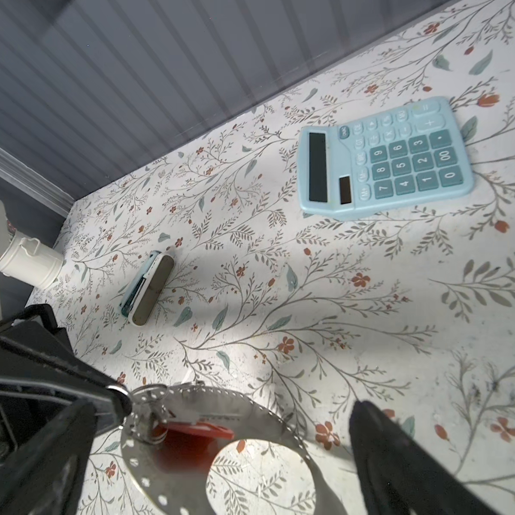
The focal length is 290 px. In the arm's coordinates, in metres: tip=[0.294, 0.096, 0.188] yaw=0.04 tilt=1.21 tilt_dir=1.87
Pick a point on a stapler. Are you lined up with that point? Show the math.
Stapler: at (148, 290)
Where the gripper would land if lowered straight down: (355, 456)
Error right in the picture ≈ -0.224 m
Error up in the picture ≈ 0.194 m
Picture right, in the arm's axes = (cos(yaw), sin(yaw)) = (cos(0.04), sin(0.04)) = (0.999, 0.040)
Picture up, in the arm's axes = (-sin(yaw), cos(yaw)) = (-0.040, 0.999)
Move = error right × picture right + error up × picture up = -0.224 × (0.999, 0.040) + 0.194 × (-0.040, 0.999) = (-0.232, 0.185) m
Target = tip + move = (0.294, 0.096) + (-0.232, 0.185) = (0.062, 0.281) m
Length of the move = √((-0.232)² + 0.185²) = 0.297 m
Lined up (within 0.02 m)? 0.297 ≥ 0.02, so no
